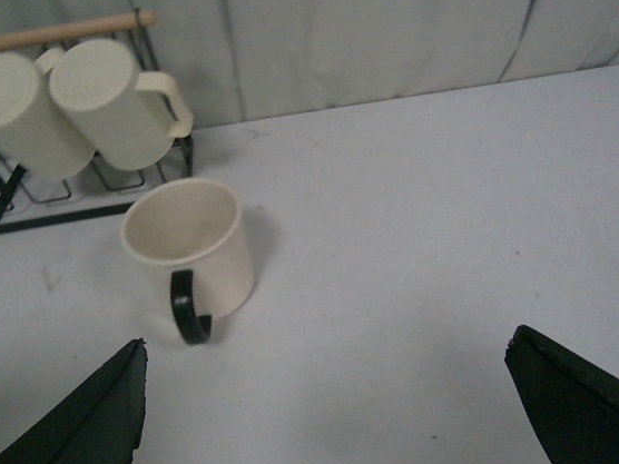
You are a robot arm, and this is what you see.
> Figure out the distance from the fingertips to the cup at (182, 230). I need it in mm. Leave out the unit.
320
